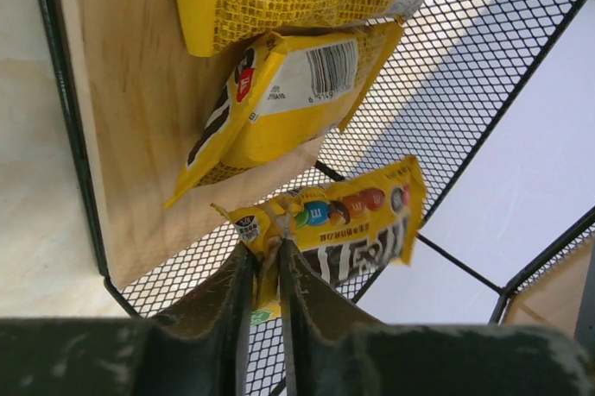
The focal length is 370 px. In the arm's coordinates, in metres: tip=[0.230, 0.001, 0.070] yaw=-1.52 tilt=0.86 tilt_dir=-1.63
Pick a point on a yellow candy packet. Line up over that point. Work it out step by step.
Yellow candy packet: at (300, 81)
Where the gripper would land: (172, 169)
Error right in the picture ≈ 0.031 m
Error up in the picture ≈ 0.054 m
Picture right, in the arm's axes = (cos(yaw), sin(yaw)) = (cos(-1.52), sin(-1.52)) = (0.051, -0.999)
Picture up, in the arm's axes = (-sin(yaw), cos(yaw)) = (0.999, 0.051)
Move = error right × picture right + error up × picture up = 0.031 × (0.051, -0.999) + 0.054 × (0.999, 0.051) = (0.056, -0.028) m
New position = tip + move = (0.230, 0.001) + (0.056, -0.028) = (0.286, -0.027) m
Distance to move = √(0.056² + (-0.028)²) = 0.063 m
Already lined up (within 0.02 m)? 0.063 ≥ 0.02, so no
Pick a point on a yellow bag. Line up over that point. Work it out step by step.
Yellow bag: at (231, 11)
Where the gripper would land: (172, 169)
Error right in the picture ≈ 0.013 m
Error up in the picture ≈ 0.080 m
Picture right, in the arm's axes = (cos(yaw), sin(yaw)) = (cos(-1.52), sin(-1.52)) = (0.051, -0.999)
Picture up, in the arm's axes = (-sin(yaw), cos(yaw)) = (0.999, 0.051)
Move = error right × picture right + error up × picture up = 0.013 × (0.051, -0.999) + 0.080 × (0.999, 0.051) = (0.081, -0.009) m
New position = tip + move = (0.230, 0.001) + (0.081, -0.009) = (0.311, -0.008) m
Distance to move = √(0.081² + (-0.009)²) = 0.081 m
Already lined up (within 0.02 m)? 0.081 ≥ 0.02, so no
